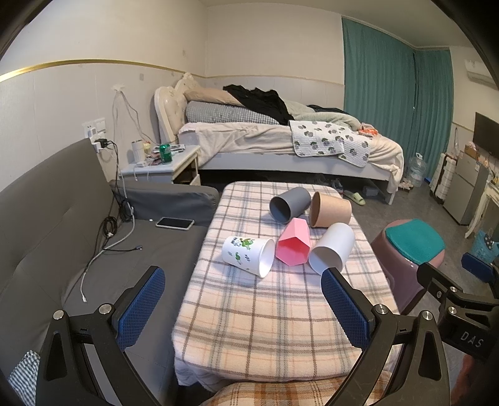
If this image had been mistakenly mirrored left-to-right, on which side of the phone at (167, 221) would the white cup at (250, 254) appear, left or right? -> left
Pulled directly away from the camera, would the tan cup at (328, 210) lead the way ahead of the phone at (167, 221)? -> no
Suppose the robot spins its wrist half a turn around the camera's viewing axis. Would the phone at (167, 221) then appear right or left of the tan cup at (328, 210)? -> right
